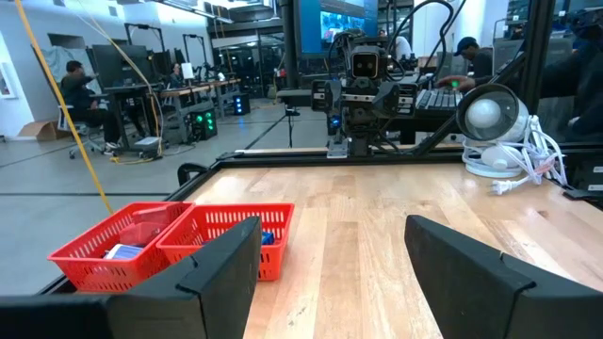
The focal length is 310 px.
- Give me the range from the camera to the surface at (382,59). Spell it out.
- Fifty-three centimetres
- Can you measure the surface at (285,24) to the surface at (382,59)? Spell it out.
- Seventy-one centimetres
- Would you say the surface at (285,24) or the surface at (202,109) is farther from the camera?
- The surface at (202,109)
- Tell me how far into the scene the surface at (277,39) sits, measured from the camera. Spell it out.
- Five hundred six centimetres
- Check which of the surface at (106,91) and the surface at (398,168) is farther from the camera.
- The surface at (106,91)
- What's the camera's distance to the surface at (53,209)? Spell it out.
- Two hundred sixty-one centimetres
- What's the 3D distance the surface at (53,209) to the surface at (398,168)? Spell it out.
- Three hundred seven centimetres
